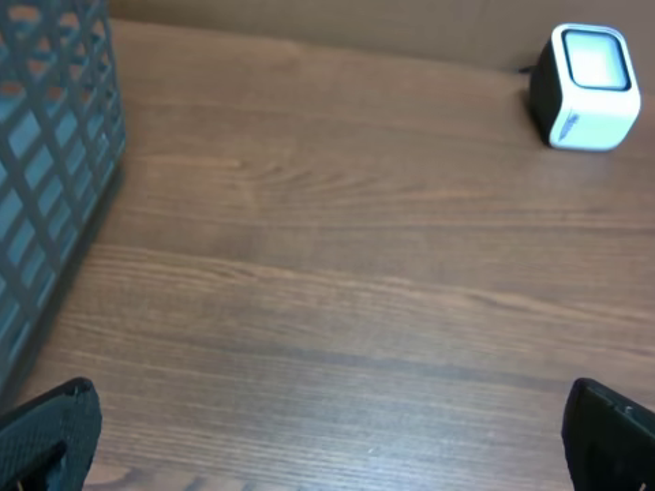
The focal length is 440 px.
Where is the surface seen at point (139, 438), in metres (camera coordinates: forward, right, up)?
(0.273, -0.117, -0.120)

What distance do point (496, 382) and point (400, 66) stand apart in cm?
43.0

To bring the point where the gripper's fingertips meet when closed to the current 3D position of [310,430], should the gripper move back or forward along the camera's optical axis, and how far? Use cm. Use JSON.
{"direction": "forward", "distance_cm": 19.2}

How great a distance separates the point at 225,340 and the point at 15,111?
0.19 meters

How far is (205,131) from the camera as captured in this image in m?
0.46

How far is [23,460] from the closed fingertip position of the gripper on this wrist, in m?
0.05

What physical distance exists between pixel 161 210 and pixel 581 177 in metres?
0.43

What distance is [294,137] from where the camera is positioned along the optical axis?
47.3 cm

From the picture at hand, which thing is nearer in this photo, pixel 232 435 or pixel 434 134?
pixel 232 435

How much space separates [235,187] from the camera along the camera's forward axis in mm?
417

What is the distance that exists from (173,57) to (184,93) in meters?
0.08

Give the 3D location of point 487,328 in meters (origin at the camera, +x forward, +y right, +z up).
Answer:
(0.350, 0.126, -0.065)

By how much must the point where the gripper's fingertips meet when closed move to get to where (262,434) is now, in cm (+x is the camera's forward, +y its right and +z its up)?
(18.7, -4.0, -8.7)

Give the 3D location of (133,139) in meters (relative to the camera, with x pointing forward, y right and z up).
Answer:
(0.445, -0.196, 0.107)

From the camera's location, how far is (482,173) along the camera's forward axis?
1.527 ft

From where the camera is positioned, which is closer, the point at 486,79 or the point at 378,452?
the point at 378,452

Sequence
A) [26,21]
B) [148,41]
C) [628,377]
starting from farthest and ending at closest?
[148,41] → [628,377] → [26,21]

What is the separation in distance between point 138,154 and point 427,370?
33.4 cm

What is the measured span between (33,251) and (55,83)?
9.6 centimetres

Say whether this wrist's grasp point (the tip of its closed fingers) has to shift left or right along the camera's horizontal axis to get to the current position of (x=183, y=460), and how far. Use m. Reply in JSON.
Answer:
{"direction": "left", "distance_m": 0.086}

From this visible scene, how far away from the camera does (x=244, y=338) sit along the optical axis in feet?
1.06

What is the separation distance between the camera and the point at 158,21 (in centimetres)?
60.1

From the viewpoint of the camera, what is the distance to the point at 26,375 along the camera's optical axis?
0.29m

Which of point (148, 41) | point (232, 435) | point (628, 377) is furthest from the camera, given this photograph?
point (148, 41)

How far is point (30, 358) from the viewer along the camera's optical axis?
29.3 cm

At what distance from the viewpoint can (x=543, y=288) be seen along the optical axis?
0.38 m

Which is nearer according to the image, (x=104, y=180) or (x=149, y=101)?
(x=104, y=180)
